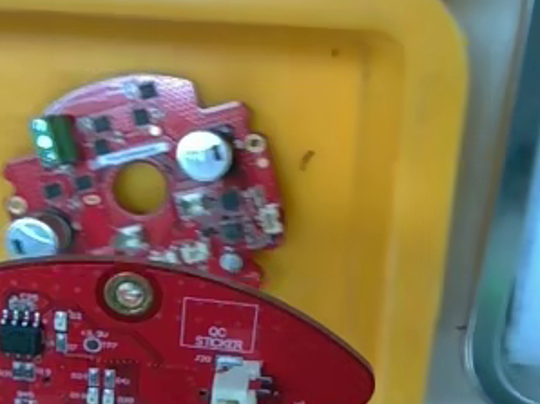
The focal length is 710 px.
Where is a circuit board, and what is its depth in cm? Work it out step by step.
Location: (221, 191)
Endpoints: (22, 158), (277, 187)
Span in the image = sqrt((277 - 22)^2 + (187 - 158)^2) = 257 px
Physical span: about 8.6 cm
Depth = focal length * physical span / span in the image = 710 * 8.6 / 257 = 23.8 cm
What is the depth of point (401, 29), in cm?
17.4
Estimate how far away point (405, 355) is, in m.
0.21
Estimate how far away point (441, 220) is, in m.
0.19
